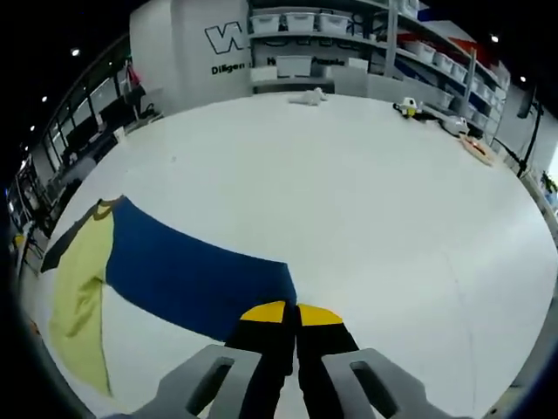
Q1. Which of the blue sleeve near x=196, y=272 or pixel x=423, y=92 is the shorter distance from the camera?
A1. the blue sleeve near x=196, y=272

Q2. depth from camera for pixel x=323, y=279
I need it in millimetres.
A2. 185 millimetres

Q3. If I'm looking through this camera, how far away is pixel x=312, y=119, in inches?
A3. 19.1 inches

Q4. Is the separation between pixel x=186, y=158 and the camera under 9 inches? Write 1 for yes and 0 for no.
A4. 0

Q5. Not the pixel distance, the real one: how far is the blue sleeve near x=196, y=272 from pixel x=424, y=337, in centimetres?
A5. 26.4 centimetres

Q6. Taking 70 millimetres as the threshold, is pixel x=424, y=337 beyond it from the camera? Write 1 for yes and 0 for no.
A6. 1

